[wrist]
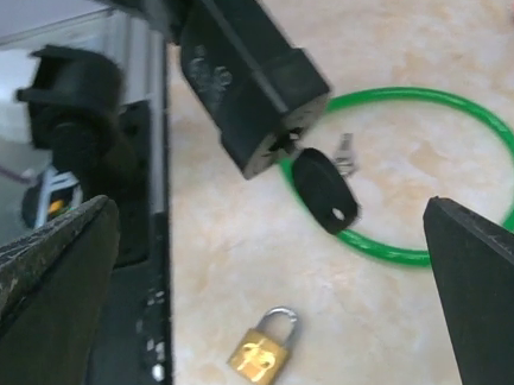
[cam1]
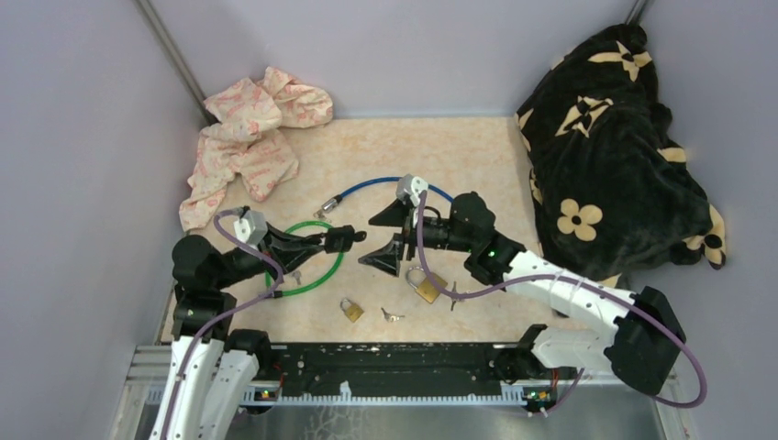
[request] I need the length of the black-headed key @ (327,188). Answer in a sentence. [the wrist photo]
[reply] I'd put the black-headed key @ (327,188) at 2.8 cm.
